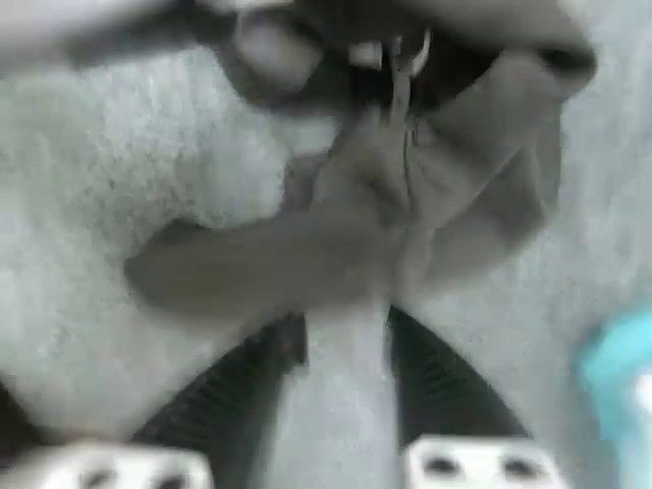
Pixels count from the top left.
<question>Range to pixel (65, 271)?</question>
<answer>18.6 cm.</answer>
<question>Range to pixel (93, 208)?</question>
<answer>17.8 cm.</answer>
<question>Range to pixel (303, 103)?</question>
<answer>17.2 cm.</answer>
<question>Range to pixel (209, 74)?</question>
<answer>16.7 cm.</answer>
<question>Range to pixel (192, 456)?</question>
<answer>7.8 cm.</answer>
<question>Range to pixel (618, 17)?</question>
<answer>17.2 cm.</answer>
